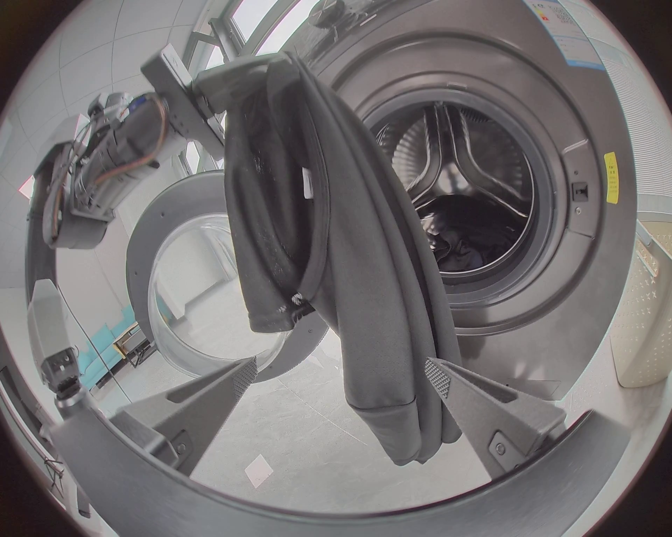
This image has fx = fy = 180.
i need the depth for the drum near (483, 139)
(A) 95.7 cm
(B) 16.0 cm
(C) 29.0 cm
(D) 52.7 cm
(C) 29.0 cm
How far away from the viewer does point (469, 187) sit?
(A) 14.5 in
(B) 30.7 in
(A) 14.5 in
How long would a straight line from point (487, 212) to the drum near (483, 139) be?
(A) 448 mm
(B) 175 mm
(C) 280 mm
(B) 175 mm
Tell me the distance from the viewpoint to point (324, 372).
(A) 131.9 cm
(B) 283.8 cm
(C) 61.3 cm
(C) 61.3 cm
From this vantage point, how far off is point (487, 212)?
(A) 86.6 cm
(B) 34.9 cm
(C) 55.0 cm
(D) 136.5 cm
(B) 34.9 cm
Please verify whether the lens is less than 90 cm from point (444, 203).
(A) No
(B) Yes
(B) Yes
